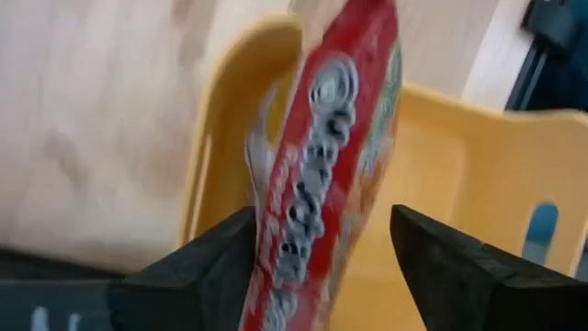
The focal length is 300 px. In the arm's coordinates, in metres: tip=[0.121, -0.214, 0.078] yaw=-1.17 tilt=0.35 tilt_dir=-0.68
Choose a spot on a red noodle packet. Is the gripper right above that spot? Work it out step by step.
Red noodle packet: at (321, 174)
Where the gripper would land: (323, 220)
Offset right in the image ≈ -0.012 m
Offset up in the image ≈ 0.023 m
Image right, in the arm's axes = (cos(yaw), sin(yaw)) = (cos(-1.17), sin(-1.17)) = (0.390, -0.921)
Image up, in the arm's axes = (-sin(yaw), cos(yaw)) = (0.921, 0.390)
Move = offset right · image right + offset up · image up = -0.012 · (0.390, -0.921) + 0.023 · (0.921, 0.390) = (0.017, 0.020) m
Target = tip + move = (0.121, -0.214) + (0.017, 0.020) = (0.138, -0.194) m
Distance to move = √(0.017² + 0.020²) = 0.026 m
Lined up (within 0.02 m)? 0.026 ≥ 0.02, so no
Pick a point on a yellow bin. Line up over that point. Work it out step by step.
Yellow bin: at (478, 156)
Where the gripper would land: (323, 220)
Offset right in the image ≈ 0.140 m
Offset up in the image ≈ 0.008 m
Image right, in the arm's axes = (cos(yaw), sin(yaw)) = (cos(-1.17), sin(-1.17)) = (0.390, -0.921)
Image up, in the arm's axes = (-sin(yaw), cos(yaw)) = (0.921, 0.390)
Move = offset right · image right + offset up · image up = 0.140 · (0.390, -0.921) + 0.008 · (0.921, 0.390) = (0.062, -0.126) m
Target = tip + move = (0.121, -0.214) + (0.062, -0.126) = (0.183, -0.340) m
Distance to move = √(0.062² + (-0.126)²) = 0.140 m
Lined up to begin with (within 0.02 m)? 0.140 ≥ 0.02, so no
